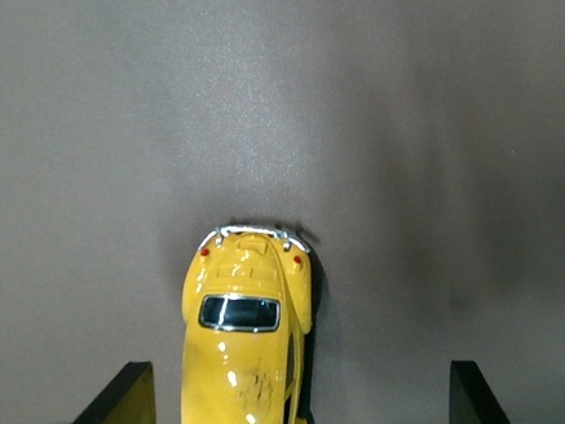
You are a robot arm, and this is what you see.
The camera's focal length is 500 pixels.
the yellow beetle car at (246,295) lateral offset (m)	left: 0.018
